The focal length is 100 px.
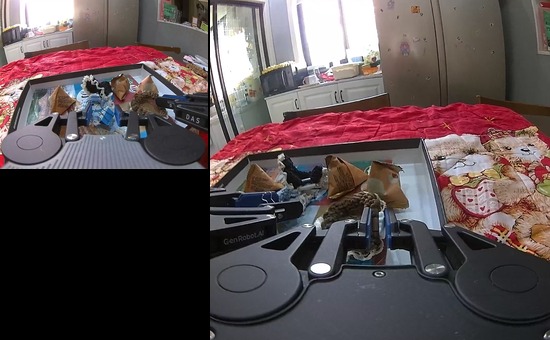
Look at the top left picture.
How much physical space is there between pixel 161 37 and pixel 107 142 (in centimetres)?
132.6

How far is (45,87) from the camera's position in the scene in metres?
0.224

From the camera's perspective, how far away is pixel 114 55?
0.447 meters

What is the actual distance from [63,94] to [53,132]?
109 mm

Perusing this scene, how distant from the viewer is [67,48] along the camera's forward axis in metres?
0.652

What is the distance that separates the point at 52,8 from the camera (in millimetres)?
1424

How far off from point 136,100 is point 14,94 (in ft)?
1.020

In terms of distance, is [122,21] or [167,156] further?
[122,21]

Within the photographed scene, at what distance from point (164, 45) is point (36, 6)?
2332 millimetres

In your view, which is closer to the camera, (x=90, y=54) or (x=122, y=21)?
(x=90, y=54)

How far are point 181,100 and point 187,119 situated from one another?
0.145 feet

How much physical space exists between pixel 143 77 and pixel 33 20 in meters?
2.278

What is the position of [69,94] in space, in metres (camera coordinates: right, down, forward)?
(-0.074, 0.023, 0.217)

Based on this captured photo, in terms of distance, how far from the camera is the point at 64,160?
0.128 ft

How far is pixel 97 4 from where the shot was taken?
3.291 ft

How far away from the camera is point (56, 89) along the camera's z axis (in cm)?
16.1

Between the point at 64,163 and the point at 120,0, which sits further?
the point at 120,0

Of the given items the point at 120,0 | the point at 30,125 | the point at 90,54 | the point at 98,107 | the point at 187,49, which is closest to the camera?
the point at 30,125

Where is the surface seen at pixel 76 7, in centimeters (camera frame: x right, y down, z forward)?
(-32.8, -91.6, 96.3)

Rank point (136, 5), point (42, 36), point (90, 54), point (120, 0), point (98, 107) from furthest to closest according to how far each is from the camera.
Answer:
point (42, 36) → point (136, 5) → point (120, 0) → point (90, 54) → point (98, 107)

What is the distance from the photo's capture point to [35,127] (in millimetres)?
62

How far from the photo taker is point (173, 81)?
0.263m

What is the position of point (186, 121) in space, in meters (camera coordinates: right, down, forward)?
(0.095, 0.043, 0.086)
